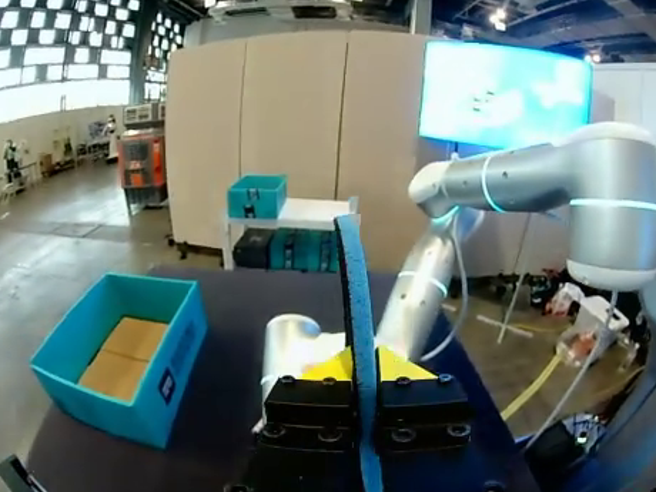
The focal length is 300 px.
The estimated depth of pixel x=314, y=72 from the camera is 183.2 cm.
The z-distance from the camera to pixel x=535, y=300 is 209.1 cm.
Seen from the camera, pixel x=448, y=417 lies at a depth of 7.1 cm.
